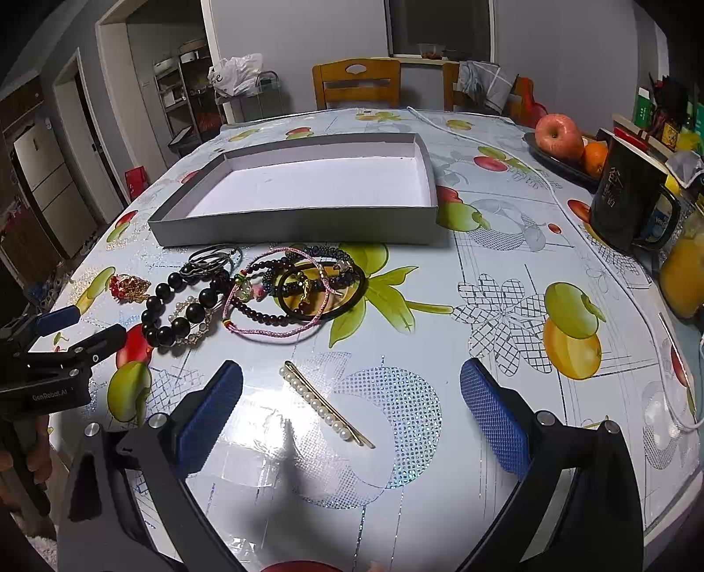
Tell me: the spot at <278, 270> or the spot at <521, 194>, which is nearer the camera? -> It's the spot at <278, 270>.
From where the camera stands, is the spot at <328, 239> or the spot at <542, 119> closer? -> Looks like the spot at <328, 239>.
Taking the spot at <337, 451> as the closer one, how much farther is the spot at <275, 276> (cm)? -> That's about 8.3 cm.
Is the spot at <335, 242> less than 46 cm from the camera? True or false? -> true
